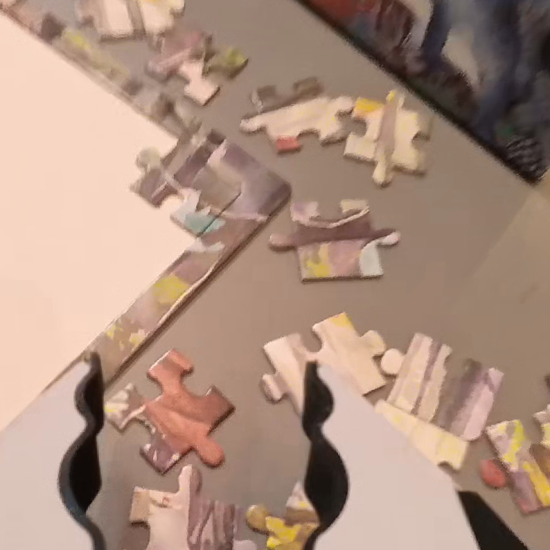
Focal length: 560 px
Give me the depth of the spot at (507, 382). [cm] 21.0 cm
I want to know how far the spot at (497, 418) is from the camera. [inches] 7.9 in
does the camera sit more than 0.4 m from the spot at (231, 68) no
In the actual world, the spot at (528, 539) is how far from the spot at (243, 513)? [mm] 94 mm
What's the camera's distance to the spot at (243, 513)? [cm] 16.5 cm
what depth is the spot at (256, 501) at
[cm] 16.8 cm
